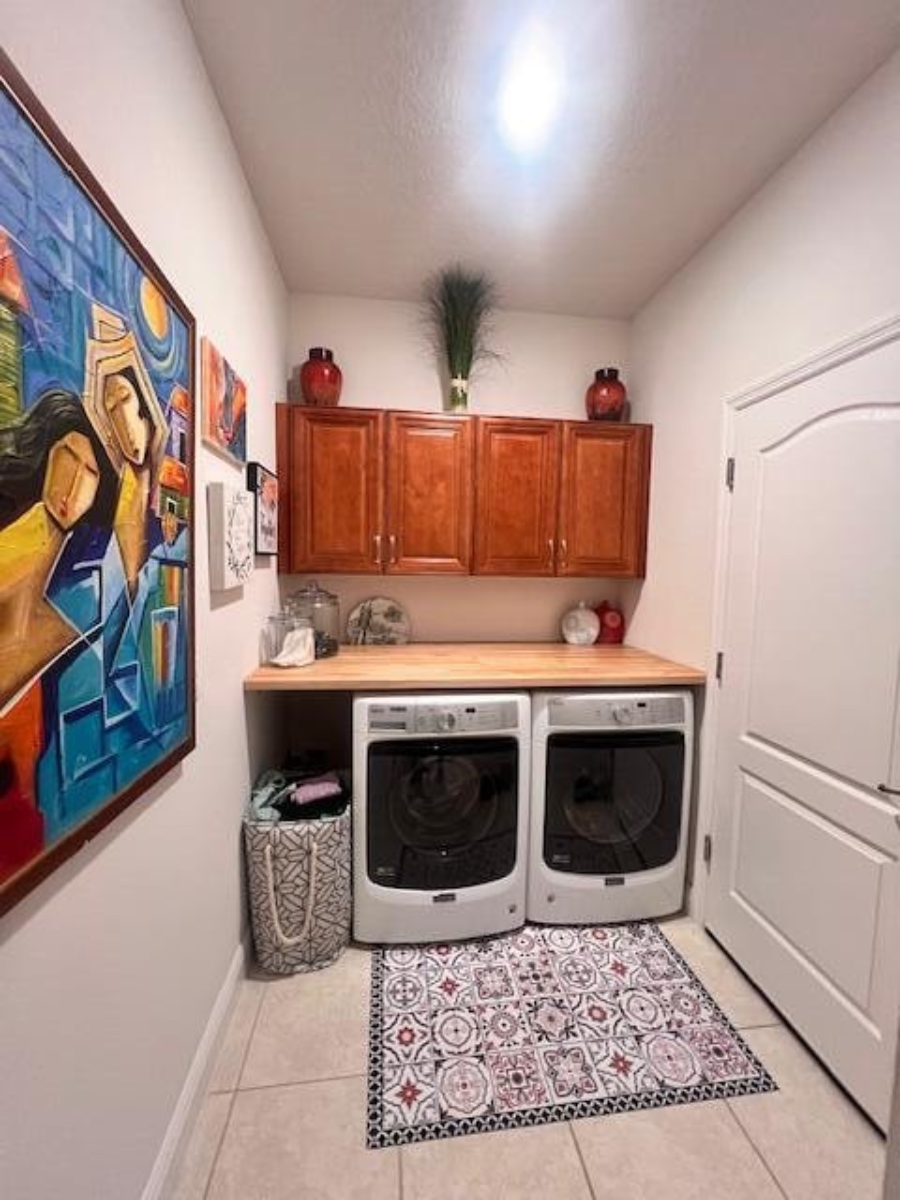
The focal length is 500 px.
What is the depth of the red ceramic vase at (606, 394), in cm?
252.9
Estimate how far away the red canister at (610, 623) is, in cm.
270.1
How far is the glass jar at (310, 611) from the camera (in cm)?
244.9
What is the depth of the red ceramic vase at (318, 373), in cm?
231.6
